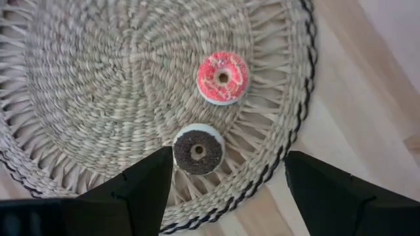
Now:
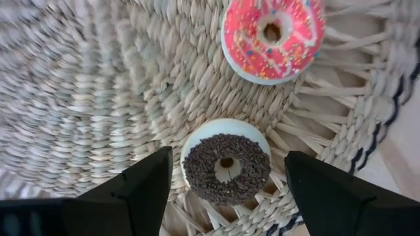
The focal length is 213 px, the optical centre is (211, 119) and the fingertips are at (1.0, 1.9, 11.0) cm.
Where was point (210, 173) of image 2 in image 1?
[187, 152]
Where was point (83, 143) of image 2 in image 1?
[115, 138]
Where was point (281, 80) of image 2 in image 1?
[227, 102]
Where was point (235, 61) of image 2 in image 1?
[202, 92]
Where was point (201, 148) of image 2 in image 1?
[183, 137]
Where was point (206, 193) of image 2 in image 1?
[184, 164]
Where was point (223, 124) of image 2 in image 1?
[196, 126]
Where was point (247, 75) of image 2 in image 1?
[208, 99]
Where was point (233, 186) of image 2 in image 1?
[201, 161]
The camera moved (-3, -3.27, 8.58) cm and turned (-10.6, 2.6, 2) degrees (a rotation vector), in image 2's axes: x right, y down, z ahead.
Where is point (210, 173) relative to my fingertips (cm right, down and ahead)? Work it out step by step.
In image 1: (187, 152)
Lens distortion: small
Without the rotation = (187, 152) rotated by (10.6, -2.6, -2) degrees = (178, 113)
Shift in y = 113 - 173 = -60 px
Pixels from centre = 113 - 119 = -6 px
Depth = (focal length · move down - pixels from centre · move ahead) / shift = (213 · (-3.27) - (-6) · 8.58) / (-60) = (-696.51 - (-51.48)) / (-60) = -645.03 / (-60) = 10.8 cm
Right of the camera = (x - centre x) · depth / focal length = (210 - 211) · 10.8 / 213 = -0.1 cm
Down from the camera = (y - centre y) · depth / focal length = (173 - 119) · 10.8 / 213 = 2.7 cm
Offset = (right, down, depth) - fingertips = (-0.1, 2.7, 10.8) - (1.0, 1.9, 11.0) = (-1.1, 0.8, -0.2) cm
Would closing now pinch that exact spot? yes
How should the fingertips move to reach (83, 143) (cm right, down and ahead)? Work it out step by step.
In image 1: (115, 138)
Lens distortion: small
Without the rotation = (115, 138) rotated by (10.6, -2.6, -2) degrees = (103, 102)
Shift in y = 102 - 143 = -41 px
Pixels from centre = 102 - 119 = -17 px
Depth = (focal length · move down - pixels from centre · move ahead) / shift = (213 · (-3.27) - (-17) · 8.58) / (-41) = (-696.51 - (-145.86)) / (-41) = -550.65 / (-41) = 13.4 cm
Right of the camera = (x - centre x) · depth / focal length = (83 - 211) · 13.4 / 213 = -8.1 cm
Down from the camera = (y - centre y) · depth / focal length = (143 - 119) · 13.4 / 213 = 1.5 cm
Offset = (right, down, depth) - fingertips = (-8.1, 1.5, 13.4) - (1.0, 1.9, 11.0) = (-9.1, -0.4, 2.4) cm
Would closing now pinch that exact spot? no
